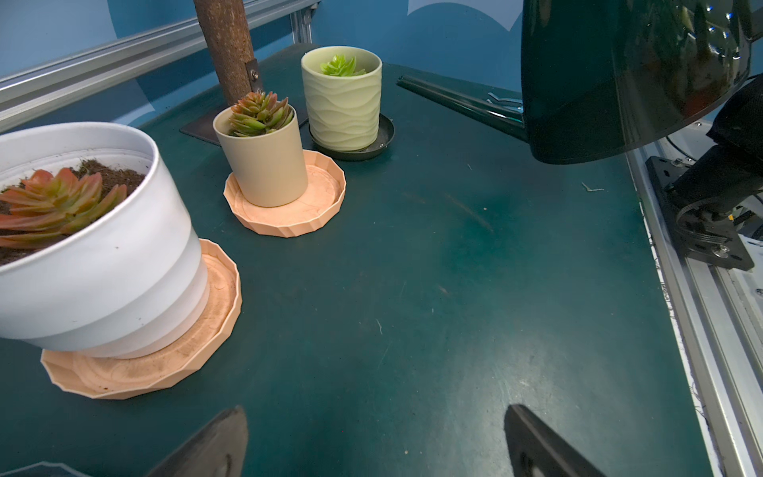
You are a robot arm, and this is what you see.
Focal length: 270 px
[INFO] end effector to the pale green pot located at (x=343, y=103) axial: 32 centimeters
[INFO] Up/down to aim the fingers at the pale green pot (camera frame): Up
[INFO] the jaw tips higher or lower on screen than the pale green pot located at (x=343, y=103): Lower
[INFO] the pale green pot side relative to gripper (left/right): Left
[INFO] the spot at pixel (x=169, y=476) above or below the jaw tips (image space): Below
